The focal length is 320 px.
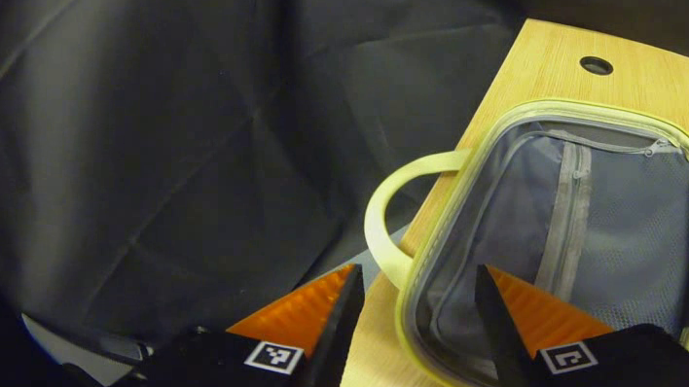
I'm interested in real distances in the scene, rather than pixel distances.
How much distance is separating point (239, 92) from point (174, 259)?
42.7 centimetres

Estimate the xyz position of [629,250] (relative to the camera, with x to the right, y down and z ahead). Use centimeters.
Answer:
(21.7, 6.6, 16.8)

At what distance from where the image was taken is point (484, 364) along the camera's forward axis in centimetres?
16.8

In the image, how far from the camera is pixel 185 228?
60.4 cm

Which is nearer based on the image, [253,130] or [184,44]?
[184,44]

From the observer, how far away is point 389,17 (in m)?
0.526

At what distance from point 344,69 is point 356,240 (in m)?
0.698

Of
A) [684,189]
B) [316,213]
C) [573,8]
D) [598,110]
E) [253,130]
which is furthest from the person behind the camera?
[316,213]

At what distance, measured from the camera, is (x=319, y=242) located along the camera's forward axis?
0.961 meters

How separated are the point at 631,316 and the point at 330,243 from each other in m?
0.911

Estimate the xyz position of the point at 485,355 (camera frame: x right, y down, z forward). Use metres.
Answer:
(0.085, 0.133, 0.173)

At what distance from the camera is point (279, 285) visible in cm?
93.2

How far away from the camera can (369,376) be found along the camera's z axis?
0.217 m

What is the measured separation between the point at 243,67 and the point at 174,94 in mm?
145

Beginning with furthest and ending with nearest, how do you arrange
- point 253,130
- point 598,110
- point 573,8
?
point 253,130 > point 573,8 > point 598,110

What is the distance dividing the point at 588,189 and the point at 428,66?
49.6 cm

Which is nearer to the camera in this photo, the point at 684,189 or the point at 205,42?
the point at 684,189

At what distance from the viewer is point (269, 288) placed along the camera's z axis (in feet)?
2.957

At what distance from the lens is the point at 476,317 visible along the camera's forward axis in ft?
0.637

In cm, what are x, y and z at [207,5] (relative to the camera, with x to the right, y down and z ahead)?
(-25.8, -33.3, 40.1)

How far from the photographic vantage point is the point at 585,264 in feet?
0.607

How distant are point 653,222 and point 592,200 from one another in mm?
65
